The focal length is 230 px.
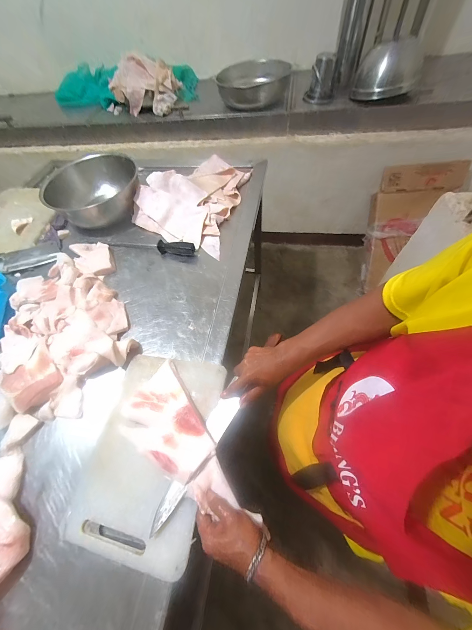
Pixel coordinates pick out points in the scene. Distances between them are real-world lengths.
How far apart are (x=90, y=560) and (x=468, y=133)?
202.2 cm

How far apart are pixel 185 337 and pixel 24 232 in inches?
30.16

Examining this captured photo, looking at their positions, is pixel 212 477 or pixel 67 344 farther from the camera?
pixel 67 344

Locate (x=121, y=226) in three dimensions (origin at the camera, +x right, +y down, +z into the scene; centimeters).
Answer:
(-40.5, -30.8, 83.0)

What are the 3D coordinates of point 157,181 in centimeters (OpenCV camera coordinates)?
(-27.4, -45.4, 81.9)

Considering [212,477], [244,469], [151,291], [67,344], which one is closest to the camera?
[212,477]

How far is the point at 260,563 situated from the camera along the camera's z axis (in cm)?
30.6

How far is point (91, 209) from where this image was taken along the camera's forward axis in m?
0.77

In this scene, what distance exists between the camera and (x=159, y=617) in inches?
12.88

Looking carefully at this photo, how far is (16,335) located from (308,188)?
5.105ft

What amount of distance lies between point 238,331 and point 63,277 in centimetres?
100.4

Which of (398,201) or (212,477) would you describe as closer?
(212,477)

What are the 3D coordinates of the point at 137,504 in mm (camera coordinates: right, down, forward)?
(-173, 333, 391)

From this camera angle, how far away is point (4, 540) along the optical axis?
36.7 cm

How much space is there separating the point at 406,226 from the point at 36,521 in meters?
1.87

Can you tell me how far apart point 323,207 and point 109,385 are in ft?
5.22

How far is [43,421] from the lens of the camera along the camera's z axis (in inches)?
19.28

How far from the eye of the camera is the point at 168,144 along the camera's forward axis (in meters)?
1.40

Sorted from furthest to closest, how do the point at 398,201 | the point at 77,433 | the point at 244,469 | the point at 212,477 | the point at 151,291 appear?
the point at 398,201, the point at 244,469, the point at 151,291, the point at 77,433, the point at 212,477

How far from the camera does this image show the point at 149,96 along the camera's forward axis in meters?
1.32

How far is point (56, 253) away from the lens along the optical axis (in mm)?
782

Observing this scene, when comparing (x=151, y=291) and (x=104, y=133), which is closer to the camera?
(x=151, y=291)

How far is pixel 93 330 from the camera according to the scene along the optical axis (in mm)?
559
